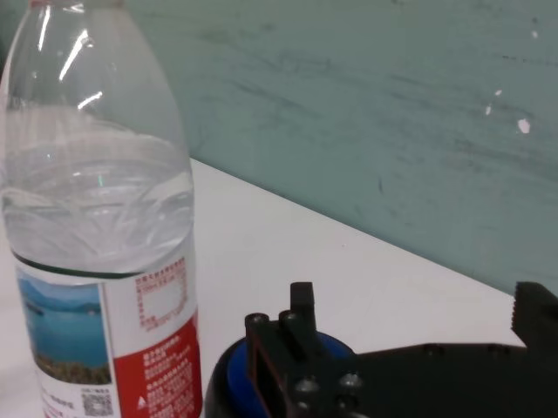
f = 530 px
So how far is the spot at pixel (96, 210) from the spot at pixel (330, 23), in centimeters?
=> 33.4 centimeters.
How far away from the viewer does the spot at pixel (459, 339) sit, in centimeters?
=> 34.2 centimeters.
Compute the norm of the vector from the spot at pixel (454, 356) to the spot at pixel (115, 97). (Unit: centimeters)
=> 12.0 centimeters.
What's the range from the camera to the spot at pixel (219, 299), in centimeters?
=> 37.6 centimeters.
Range to the spot at pixel (257, 326), in centimeters?
=> 14.3 centimeters.
Can you tell me which is farther away, the spot at pixel (115, 97) or the spot at pixel (454, 356)?
=> The spot at pixel (115, 97).
Next, the distance between the spot at pixel (219, 299) and the spot at pixel (257, 326). (Unit: centimeters)
=> 23.8 centimeters.
